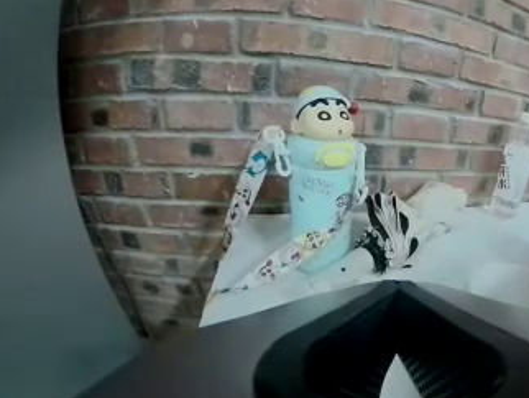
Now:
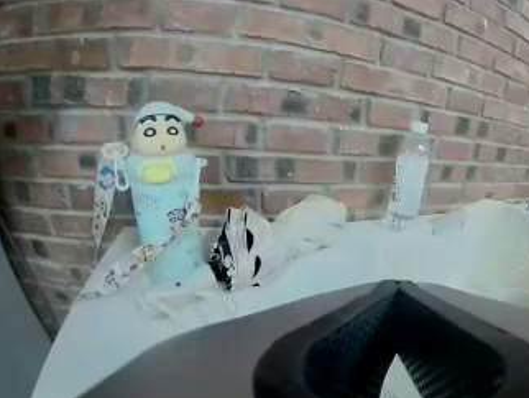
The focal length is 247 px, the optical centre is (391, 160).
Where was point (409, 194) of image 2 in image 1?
[517, 182]
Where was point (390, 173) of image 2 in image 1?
[496, 161]
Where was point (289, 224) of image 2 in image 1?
[424, 208]
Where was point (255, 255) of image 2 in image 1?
[411, 237]
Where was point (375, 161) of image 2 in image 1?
[483, 150]
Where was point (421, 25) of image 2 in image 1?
[526, 20]
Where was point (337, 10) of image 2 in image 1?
[458, 4]
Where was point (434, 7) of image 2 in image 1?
out of view
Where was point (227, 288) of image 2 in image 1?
[381, 271]
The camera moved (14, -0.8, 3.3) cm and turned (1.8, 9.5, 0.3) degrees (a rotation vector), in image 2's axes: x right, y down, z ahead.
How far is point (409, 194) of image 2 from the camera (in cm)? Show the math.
Match in image 1: (517, 182)
Lens distortion: too large to triangulate
Estimated depth ≈ 47.5 cm
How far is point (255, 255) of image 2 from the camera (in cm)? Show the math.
Match in image 1: (411, 237)
Lens distortion: too large to triangulate
Estimated depth ≈ 27.0 cm
